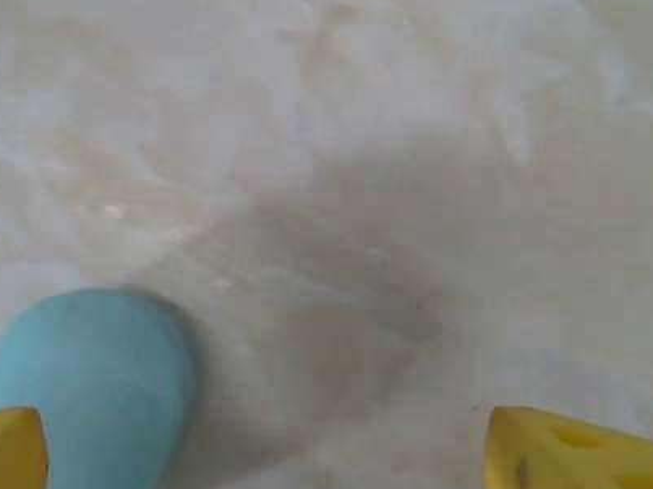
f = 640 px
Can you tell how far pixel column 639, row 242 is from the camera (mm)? Roughly 149 millimetres.
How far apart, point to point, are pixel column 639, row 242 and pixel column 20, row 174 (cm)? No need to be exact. About 14 centimetres apart.
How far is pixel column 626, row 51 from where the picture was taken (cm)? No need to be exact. It's 15 centimetres away.
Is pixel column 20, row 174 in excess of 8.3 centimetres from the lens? yes
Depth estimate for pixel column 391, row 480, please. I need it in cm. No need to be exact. The depth is 15 centimetres.
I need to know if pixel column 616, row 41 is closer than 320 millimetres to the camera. yes
